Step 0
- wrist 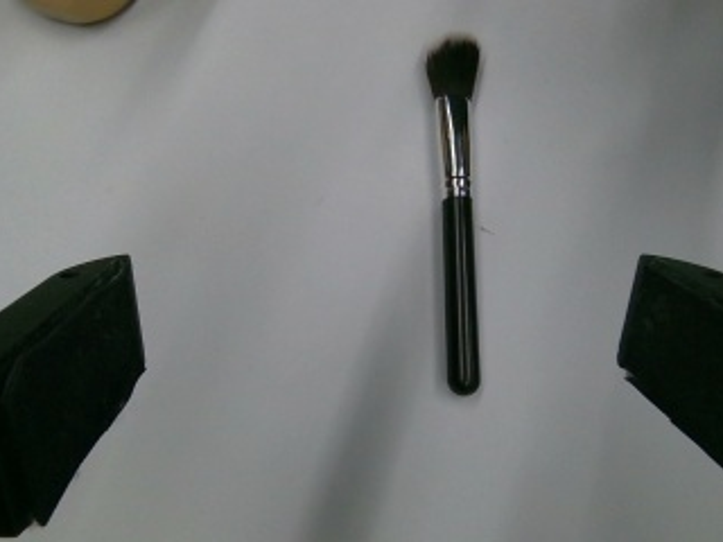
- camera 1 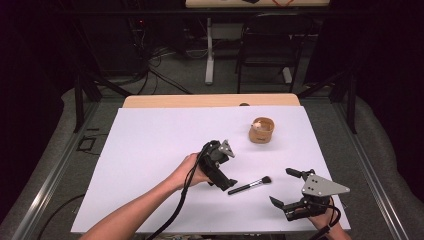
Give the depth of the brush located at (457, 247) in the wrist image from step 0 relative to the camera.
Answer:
18.8 cm
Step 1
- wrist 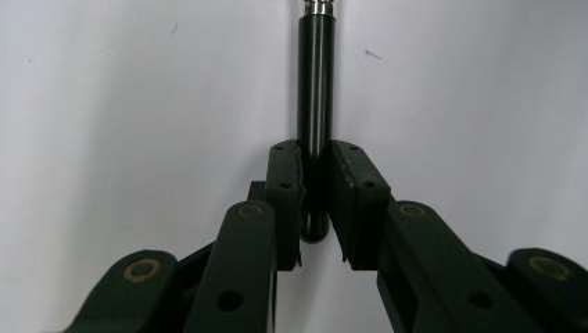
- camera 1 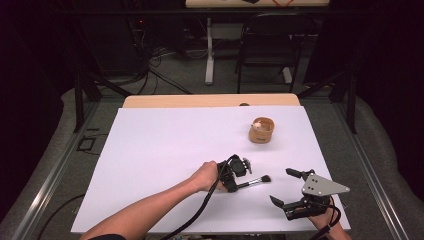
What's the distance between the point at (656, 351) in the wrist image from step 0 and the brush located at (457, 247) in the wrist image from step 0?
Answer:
11.7 cm
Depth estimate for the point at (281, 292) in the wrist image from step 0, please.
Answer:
19.2 cm
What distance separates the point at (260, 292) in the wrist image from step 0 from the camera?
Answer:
19.1 cm
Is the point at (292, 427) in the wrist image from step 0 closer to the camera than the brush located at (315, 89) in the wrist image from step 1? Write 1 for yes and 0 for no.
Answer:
0
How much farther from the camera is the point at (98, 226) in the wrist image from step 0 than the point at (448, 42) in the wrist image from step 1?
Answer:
8.6 cm
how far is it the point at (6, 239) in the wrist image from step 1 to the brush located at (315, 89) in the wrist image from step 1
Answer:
12.2 cm
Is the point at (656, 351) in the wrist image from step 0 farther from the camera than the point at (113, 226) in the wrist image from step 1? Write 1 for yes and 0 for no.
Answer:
0
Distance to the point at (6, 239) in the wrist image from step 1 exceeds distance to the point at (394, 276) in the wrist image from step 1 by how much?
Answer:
3.8 cm
